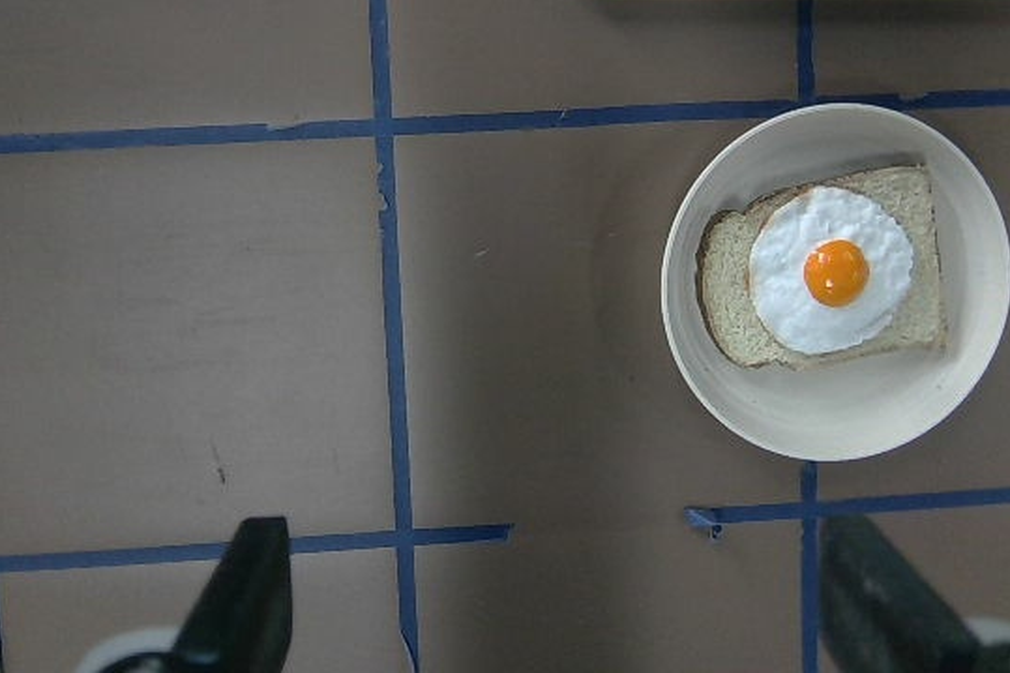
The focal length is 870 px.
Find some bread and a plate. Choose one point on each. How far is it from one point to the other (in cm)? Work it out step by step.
Bread: at (900, 190), depth ≈ 48.3 cm
Plate: at (851, 409), depth ≈ 50.3 cm
Difference across the image ≈ 12.7 cm
Depth difference = 50.3 - 48.3 = 2.0 cm
Distance = √(difference across the image² + depth difference²) = √(12.7² + 2.0²) = 12.9 cm
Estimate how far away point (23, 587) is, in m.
0.498
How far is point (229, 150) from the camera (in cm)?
48.3
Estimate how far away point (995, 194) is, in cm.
50.6
